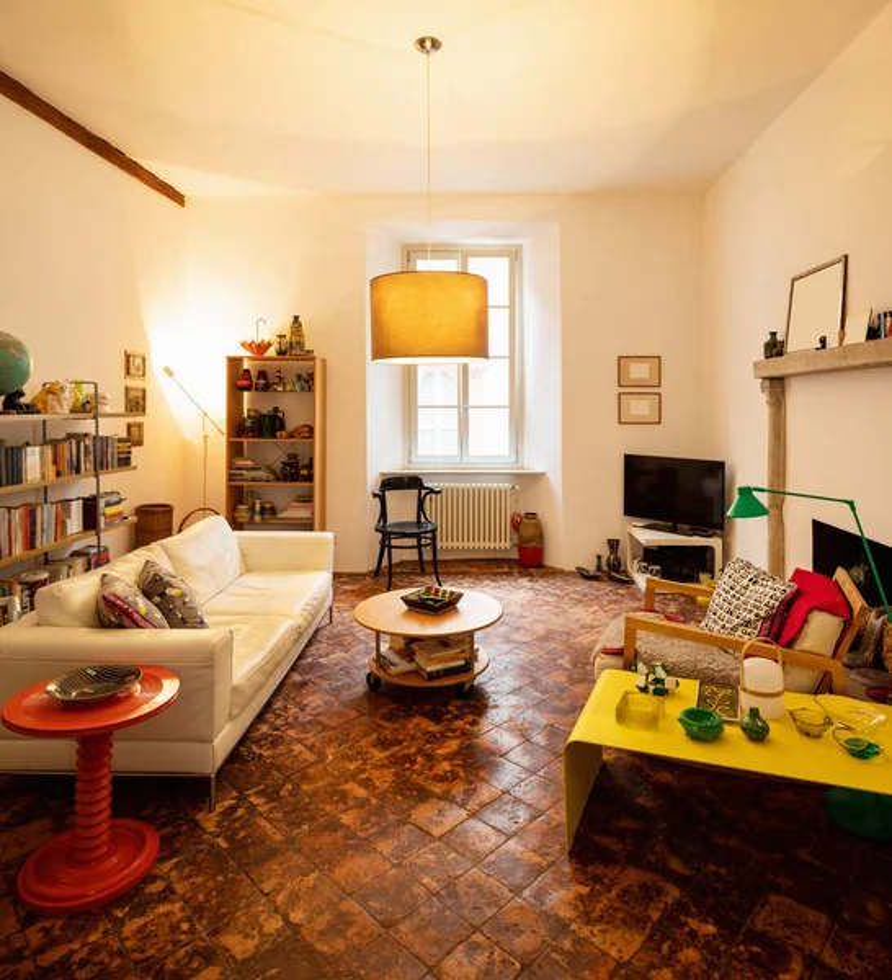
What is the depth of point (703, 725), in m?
2.256
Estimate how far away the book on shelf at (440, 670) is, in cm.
346.9
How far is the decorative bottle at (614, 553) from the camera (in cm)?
602.7
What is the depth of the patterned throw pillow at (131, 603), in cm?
267.0
